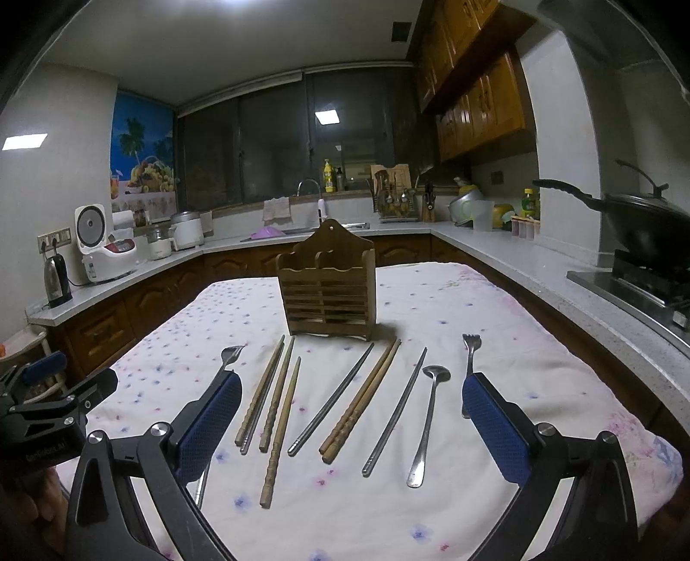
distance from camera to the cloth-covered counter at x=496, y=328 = 39.5 cm
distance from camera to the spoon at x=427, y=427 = 23.1 cm
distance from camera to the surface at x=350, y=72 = 167.5 cm
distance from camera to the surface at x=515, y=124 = 72.6 cm
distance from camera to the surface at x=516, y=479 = 5.4 cm
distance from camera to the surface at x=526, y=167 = 109.5 cm
